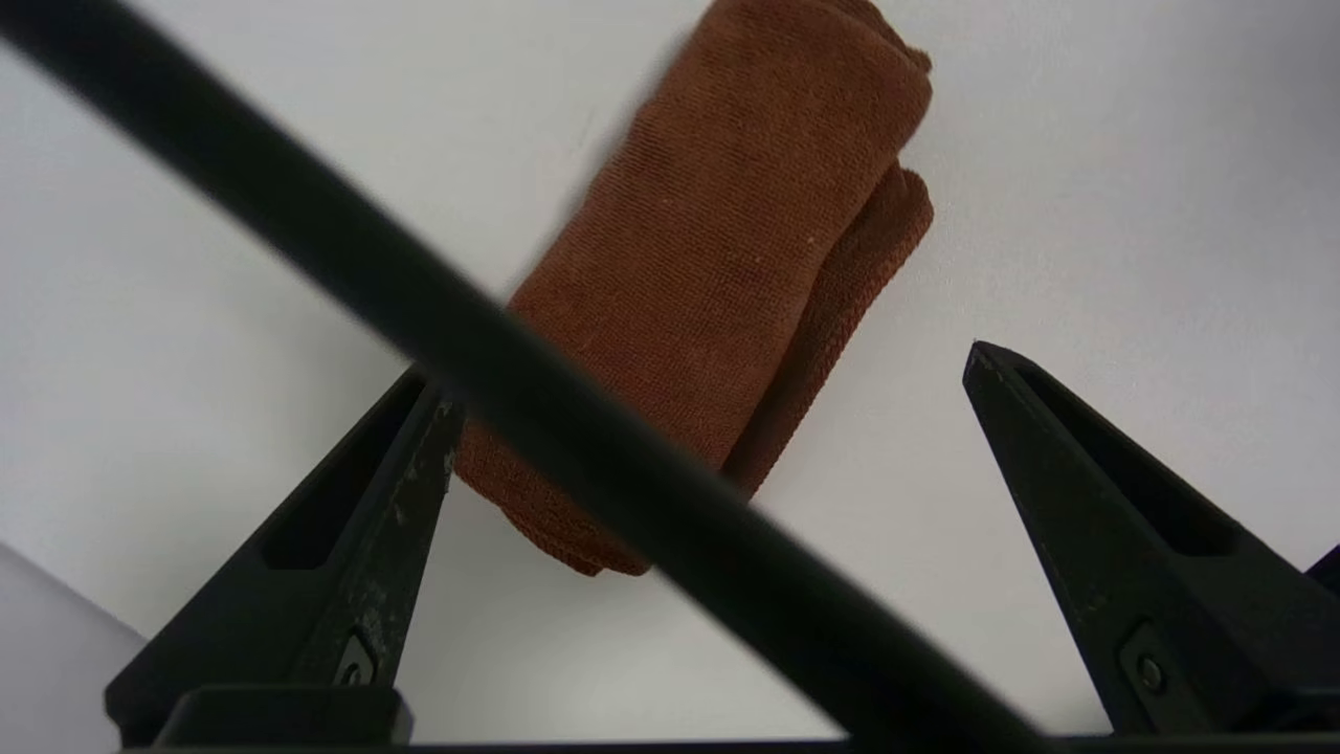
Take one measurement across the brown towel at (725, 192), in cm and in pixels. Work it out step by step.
True span ≈ 7.7 cm
Opposite edges: (630, 128), (875, 294)
Apparent span = √((875 - 630)² + (294 - 128)²) = 296 px
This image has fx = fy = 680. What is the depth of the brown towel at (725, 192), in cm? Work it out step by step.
Distance from the camera = focal length · true span / apparent span = 680 · 7.7 / 296 = 17.7 cm
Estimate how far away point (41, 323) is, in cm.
26.2
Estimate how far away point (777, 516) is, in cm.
22.9
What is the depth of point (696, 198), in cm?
16.5
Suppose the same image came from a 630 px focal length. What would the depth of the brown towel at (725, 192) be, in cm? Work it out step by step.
Distance from the camera = focal length · true span / apparent span = 630 · 7.7 / 296 = 16.4 cm
